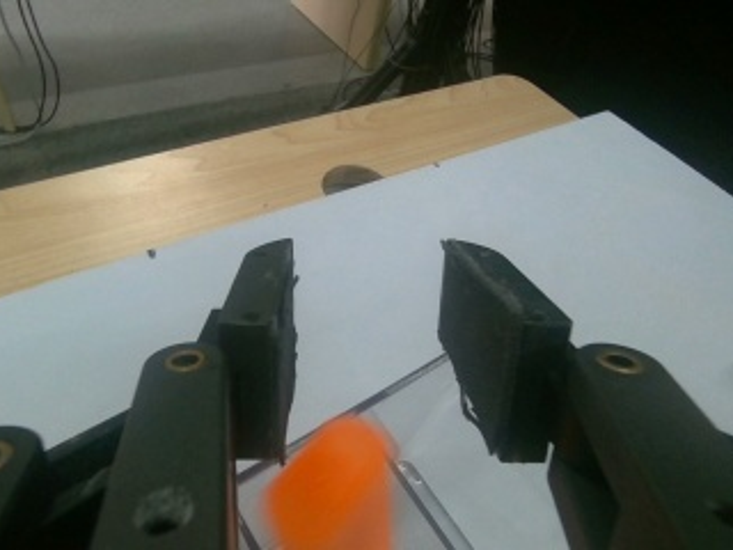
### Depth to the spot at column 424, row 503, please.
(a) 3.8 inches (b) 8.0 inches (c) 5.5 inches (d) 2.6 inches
b

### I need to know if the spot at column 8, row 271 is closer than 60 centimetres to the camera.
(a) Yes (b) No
a

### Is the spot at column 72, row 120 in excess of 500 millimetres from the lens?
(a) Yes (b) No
a

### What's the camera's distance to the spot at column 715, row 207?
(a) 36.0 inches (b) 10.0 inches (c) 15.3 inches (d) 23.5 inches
c

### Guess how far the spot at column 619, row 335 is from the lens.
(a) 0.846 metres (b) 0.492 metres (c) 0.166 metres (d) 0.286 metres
d

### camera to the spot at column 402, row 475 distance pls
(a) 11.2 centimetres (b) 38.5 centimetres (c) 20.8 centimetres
c

